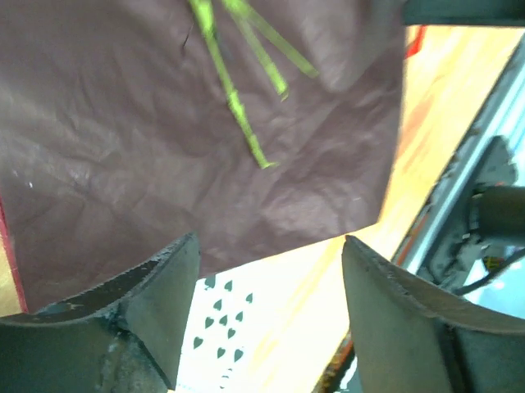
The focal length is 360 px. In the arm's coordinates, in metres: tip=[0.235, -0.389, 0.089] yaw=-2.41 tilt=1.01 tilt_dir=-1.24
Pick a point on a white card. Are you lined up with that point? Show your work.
White card: pixel (220, 336)
Spot straight below the gripper: (207, 229)
Offset right in the image ≈ 0.016 m
Offset up in the image ≈ -0.071 m
Image right, in the arm's axes = (cos(yaw), sin(yaw)) = (cos(-2.41), sin(-2.41)) = (-0.744, -0.668)
Image up, in the arm's axes = (-sin(yaw), cos(yaw)) = (0.668, -0.744)
Move = offset right · image right + offset up · image up = 0.016 · (-0.744, -0.668) + (-0.071) · (0.668, -0.744) = (-0.059, 0.042) m
Goal = tip + move = (0.235, -0.389) + (-0.059, 0.042) = (0.176, -0.347) m
Distance to move = √((-0.059)² + 0.042²) = 0.072 m
Lined up (within 0.02 m)? 0.072 ≥ 0.02, so no
